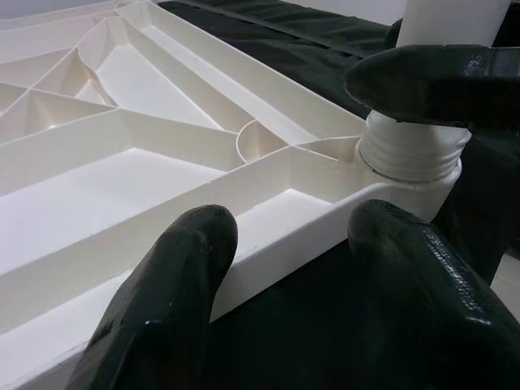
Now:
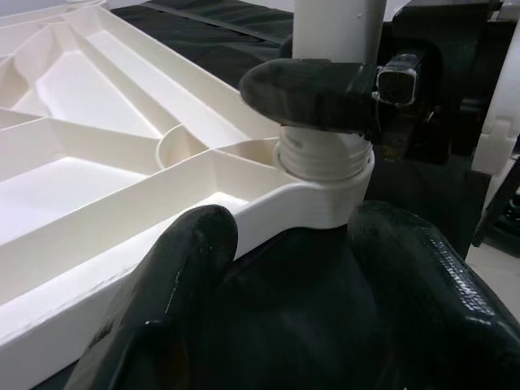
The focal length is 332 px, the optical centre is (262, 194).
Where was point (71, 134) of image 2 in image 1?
[141, 126]
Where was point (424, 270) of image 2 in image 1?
on the gripper
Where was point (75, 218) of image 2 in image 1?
[169, 208]
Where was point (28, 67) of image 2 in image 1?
[88, 59]
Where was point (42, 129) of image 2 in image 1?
[115, 120]
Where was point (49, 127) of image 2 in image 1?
[121, 118]
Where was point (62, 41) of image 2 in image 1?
[116, 35]
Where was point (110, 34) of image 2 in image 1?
[159, 29]
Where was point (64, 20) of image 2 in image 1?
[118, 14]
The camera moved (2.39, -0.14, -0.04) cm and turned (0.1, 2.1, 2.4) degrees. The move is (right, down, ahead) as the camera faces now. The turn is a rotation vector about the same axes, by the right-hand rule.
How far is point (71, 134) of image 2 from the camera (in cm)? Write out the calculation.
Match in image 1: (141, 126)
Lens distortion: small
Corrected for the turn = (141, 126) rotated by (-0.1, -2.1, -2.4) degrees = (124, 131)
Shift in x = 124 - 71 = 53 px
Pixels from centre = 124 - 262 = -138 px
Depth = (focal length * move right - pixels from centre * move ahead) / shift = (332 * 2.39 - (-138) * (-0.04)) / 53 = (793.48 - 5.52) / 53 = 787.96 / 53 = 14.9 cm
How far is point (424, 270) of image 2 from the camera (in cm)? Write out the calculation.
Match in image 1: it moves with the camera, so can't triangulate
Depth by eye ~ 6.2 cm
